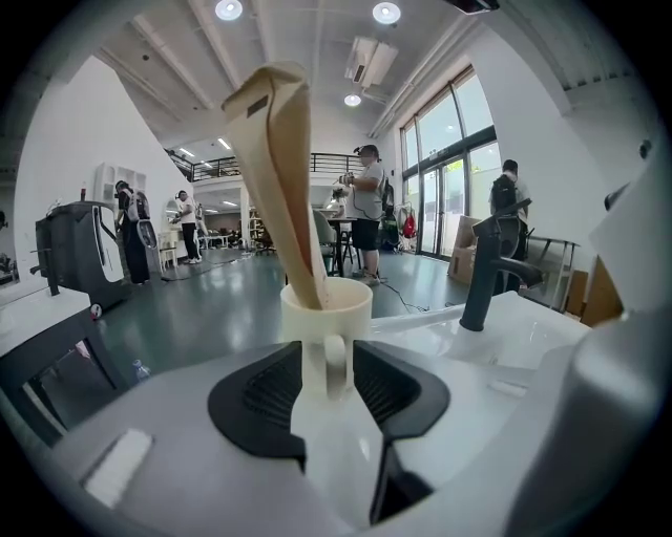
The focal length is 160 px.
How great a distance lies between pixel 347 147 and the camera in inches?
216.60

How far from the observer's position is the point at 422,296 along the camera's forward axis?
1.510 m

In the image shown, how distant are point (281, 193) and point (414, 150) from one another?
6.025 m

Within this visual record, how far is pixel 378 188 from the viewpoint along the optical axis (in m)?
1.564

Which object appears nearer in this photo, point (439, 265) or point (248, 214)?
point (439, 265)

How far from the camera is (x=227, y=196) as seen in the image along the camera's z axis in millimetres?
5576

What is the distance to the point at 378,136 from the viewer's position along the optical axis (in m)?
5.380

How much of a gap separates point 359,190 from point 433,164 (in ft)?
11.302

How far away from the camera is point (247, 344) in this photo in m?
0.805

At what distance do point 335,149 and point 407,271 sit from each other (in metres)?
5.682

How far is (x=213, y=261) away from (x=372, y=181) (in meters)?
3.619

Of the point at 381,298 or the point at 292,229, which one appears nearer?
the point at 292,229

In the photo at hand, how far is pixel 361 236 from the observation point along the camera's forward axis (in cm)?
176.7

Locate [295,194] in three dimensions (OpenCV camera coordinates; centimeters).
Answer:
(-2.0, -4.1, 8.6)

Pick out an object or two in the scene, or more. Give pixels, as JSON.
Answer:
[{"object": "tube", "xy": [281, 157]}, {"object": "cup", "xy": [324, 315]}]

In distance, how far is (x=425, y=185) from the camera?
383.4 cm

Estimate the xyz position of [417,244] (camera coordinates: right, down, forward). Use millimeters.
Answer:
(2551, -602, 4321)

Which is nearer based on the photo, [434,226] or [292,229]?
[292,229]
